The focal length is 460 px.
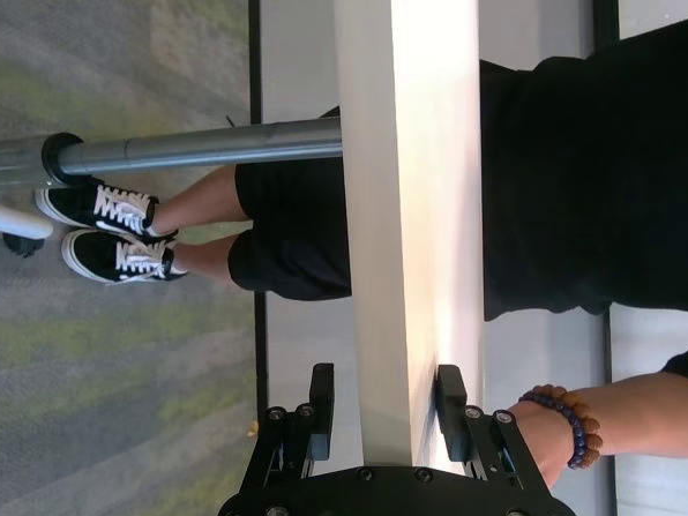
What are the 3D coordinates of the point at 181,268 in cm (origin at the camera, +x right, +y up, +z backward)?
(-35.7, -2.3, -101.1)

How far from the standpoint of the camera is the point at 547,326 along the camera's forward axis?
1129 millimetres

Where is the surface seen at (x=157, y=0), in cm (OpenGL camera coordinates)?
(-46.8, 64.7, -114.8)

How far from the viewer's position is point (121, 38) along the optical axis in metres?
1.049

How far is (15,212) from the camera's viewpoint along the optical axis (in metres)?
0.765

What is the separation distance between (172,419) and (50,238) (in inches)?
21.23

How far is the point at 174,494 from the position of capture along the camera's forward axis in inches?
45.38

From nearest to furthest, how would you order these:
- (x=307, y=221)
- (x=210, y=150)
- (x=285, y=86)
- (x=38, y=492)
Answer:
(x=210, y=150) → (x=307, y=221) → (x=38, y=492) → (x=285, y=86)

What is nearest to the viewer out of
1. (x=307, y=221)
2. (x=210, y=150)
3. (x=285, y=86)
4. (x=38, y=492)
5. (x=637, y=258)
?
(x=210, y=150)

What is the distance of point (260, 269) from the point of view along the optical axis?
2.585 ft

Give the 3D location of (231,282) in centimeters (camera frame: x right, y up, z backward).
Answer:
(-22.2, -4.8, -90.7)

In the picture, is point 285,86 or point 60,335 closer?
point 60,335

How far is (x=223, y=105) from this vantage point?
1387mm

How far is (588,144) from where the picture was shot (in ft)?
1.739

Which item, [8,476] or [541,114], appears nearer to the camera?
[541,114]

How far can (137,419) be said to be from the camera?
1.058 meters

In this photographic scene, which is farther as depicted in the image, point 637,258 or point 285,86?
point 285,86

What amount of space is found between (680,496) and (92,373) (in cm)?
129.0

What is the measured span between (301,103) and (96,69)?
2.036 ft

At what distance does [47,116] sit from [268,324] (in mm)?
849

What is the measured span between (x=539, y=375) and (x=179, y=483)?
962 mm

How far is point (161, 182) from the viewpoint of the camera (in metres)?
1.146

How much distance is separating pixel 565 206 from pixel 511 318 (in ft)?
2.196
